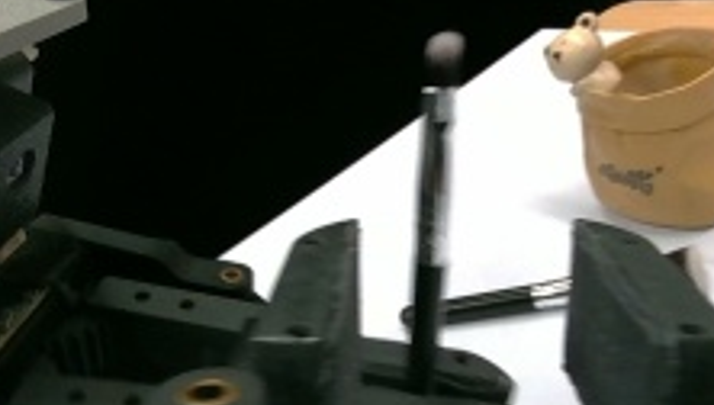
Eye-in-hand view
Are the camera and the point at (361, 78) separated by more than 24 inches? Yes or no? yes
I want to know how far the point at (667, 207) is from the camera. From where the picture was taken, the point at (667, 207) is about 12.6 inches away.
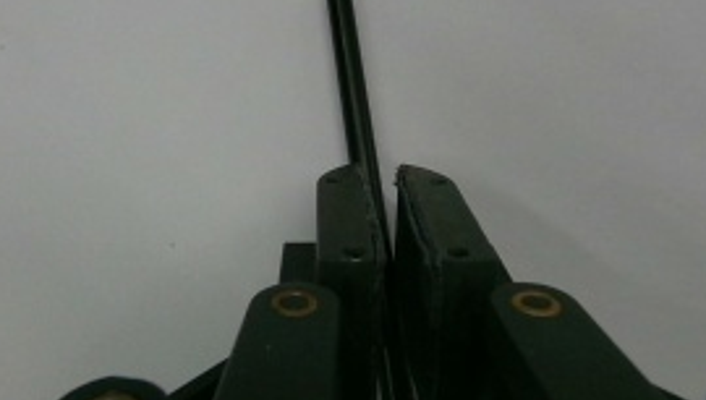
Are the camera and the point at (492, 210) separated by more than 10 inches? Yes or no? no
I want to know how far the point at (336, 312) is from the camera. From where the picture was taken, the point at (336, 312) is about 2.6 inches away.
